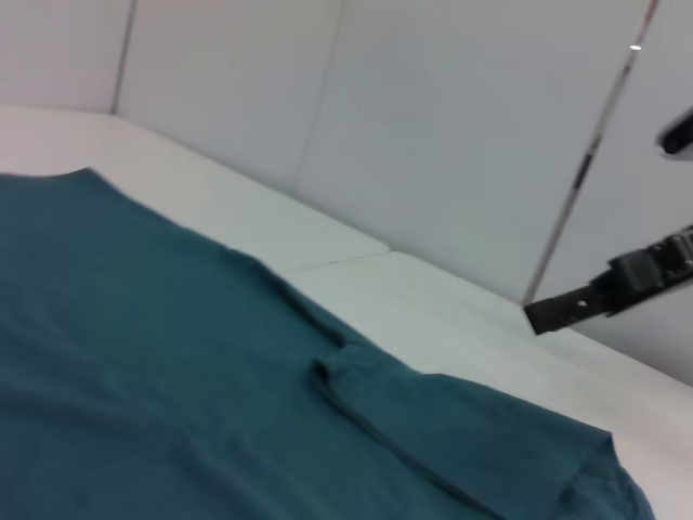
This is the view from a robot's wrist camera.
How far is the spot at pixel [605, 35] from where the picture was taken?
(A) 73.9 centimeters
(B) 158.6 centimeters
(A)

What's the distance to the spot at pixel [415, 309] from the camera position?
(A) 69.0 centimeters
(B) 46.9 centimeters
(A)

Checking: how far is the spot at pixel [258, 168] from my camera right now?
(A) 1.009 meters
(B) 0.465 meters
(A)

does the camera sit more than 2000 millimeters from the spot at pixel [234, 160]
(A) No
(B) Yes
(A)

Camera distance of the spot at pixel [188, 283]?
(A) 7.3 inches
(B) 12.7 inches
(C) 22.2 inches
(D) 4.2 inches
(C)

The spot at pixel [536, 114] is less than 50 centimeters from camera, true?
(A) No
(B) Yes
(A)

